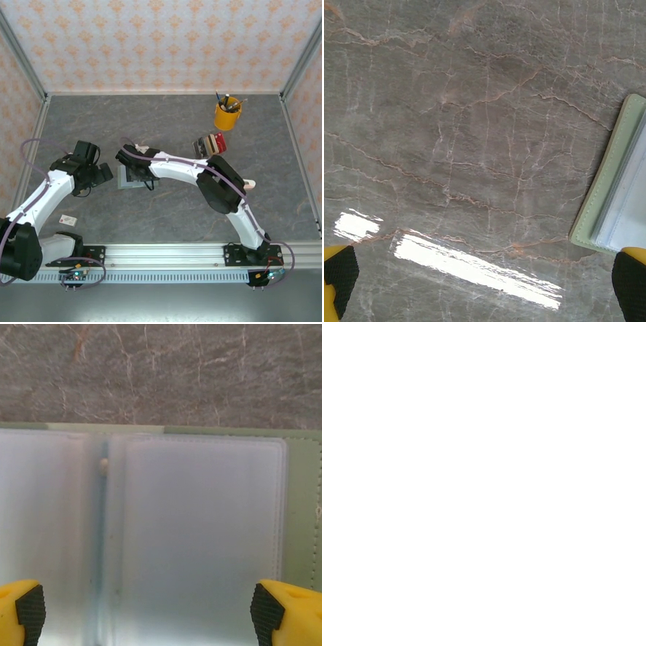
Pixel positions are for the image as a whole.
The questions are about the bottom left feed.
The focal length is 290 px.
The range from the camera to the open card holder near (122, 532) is 10.4cm.
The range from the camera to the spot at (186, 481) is 10.0cm.
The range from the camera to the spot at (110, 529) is 10.7cm.
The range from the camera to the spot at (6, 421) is 10.8cm.
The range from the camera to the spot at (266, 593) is 8.5cm.
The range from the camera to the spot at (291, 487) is 10.0cm.
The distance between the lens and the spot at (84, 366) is 10.7cm.
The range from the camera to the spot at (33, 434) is 10.1cm.
